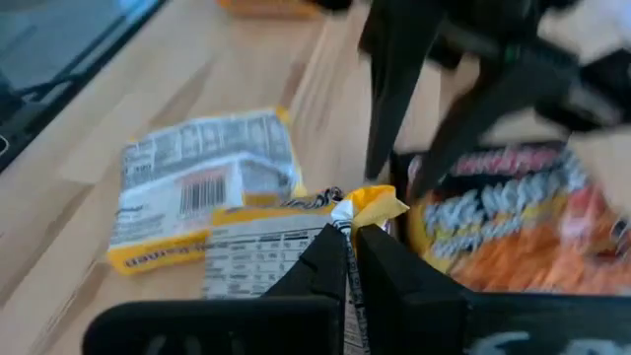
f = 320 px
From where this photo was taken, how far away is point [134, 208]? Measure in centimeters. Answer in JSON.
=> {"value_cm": 20.5}
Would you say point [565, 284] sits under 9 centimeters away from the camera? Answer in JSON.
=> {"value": false}
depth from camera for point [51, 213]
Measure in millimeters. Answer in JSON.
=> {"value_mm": 247}
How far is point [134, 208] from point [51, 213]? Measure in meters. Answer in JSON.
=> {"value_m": 0.100}
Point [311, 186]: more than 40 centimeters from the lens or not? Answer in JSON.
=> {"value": false}
